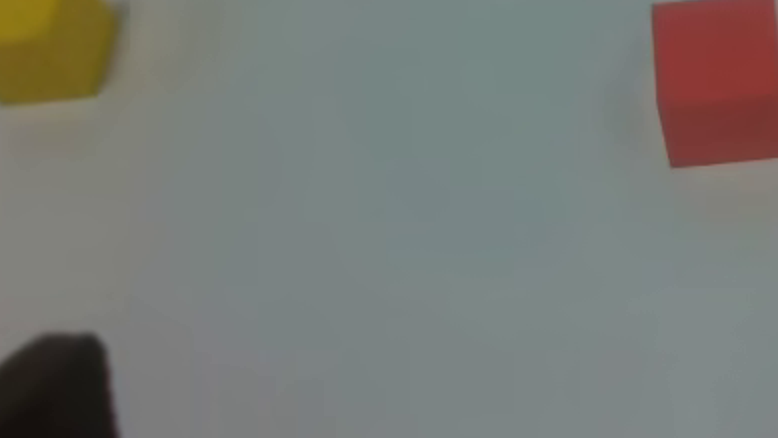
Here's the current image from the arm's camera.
Turn the photo upside down with a half-turn. Is the yellow cube at (37, 33) then to the left or right of the red cube at (719, 77)?
Right.

To extend this photo's scene beyond the gripper, continuing away from the yellow cube at (37, 33), should I add canvas on the right or left edge?
Right.

